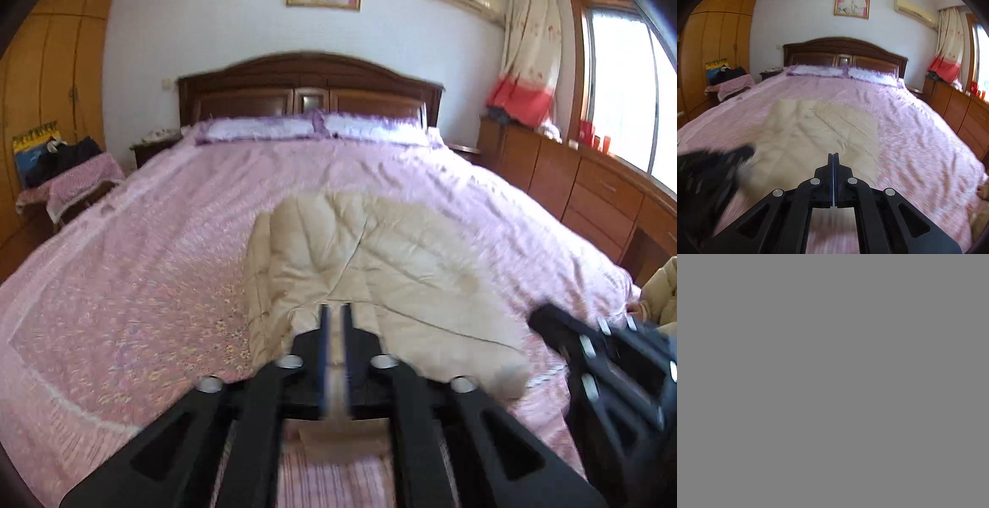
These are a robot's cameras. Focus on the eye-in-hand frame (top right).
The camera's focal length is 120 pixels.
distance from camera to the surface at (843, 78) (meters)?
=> 1.233 meters from the camera.
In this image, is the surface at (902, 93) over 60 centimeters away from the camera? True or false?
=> true
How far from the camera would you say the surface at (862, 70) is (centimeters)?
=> The surface at (862, 70) sits about 151.2 centimeters away.
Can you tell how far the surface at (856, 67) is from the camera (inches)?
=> Depth: 63.0 inches.
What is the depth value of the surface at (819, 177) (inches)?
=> Roughly 3.2 inches.
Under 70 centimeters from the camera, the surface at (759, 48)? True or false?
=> false
